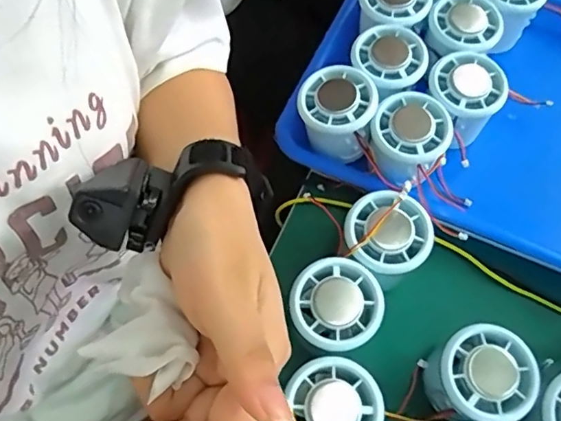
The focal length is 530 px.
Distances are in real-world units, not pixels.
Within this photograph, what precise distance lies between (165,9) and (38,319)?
206mm

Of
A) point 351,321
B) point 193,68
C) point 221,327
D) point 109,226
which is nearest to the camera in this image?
point 221,327

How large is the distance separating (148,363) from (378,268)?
164mm

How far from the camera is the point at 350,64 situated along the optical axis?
1.318ft

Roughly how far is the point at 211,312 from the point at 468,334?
7.12 inches

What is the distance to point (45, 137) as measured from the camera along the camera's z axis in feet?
0.881

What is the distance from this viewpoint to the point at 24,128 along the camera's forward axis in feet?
0.845

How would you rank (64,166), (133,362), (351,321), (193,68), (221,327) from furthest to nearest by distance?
(193,68), (351,321), (64,166), (133,362), (221,327)

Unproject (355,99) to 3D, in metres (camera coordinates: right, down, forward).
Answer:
(0.054, -0.079, 0.384)

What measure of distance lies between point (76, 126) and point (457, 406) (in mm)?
264

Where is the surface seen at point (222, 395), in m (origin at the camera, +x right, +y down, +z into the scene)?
(-0.023, 0.075, 0.217)

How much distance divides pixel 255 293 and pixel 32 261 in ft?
0.506

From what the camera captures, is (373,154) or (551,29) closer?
(373,154)

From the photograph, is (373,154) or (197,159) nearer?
(197,159)

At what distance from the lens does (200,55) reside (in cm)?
38.6

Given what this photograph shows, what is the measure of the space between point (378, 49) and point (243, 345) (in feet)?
0.922

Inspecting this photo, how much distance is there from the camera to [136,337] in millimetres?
236

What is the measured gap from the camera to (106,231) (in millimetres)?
257

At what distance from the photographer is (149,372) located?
0.233 meters

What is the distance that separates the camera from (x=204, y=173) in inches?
10.62

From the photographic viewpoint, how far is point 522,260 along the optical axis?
39.8 cm

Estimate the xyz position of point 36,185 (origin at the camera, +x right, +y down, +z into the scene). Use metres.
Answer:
(-0.122, -0.012, 0.272)

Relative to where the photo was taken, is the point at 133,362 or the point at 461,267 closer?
the point at 133,362
